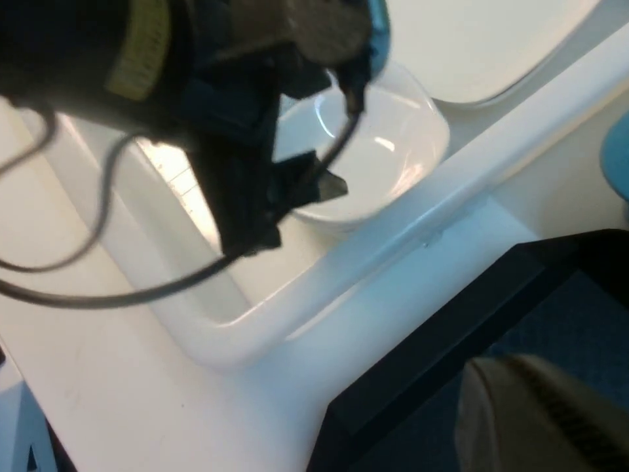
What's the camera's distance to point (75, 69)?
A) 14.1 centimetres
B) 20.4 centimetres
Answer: B
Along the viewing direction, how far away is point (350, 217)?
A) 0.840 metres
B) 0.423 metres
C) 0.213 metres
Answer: B
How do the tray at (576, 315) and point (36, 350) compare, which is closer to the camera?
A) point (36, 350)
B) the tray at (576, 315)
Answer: B
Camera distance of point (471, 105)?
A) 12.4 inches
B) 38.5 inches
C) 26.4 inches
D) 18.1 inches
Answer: D
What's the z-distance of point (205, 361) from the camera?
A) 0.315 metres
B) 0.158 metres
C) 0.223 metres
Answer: A
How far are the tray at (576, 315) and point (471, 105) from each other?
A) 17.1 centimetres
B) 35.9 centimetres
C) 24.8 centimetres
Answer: A
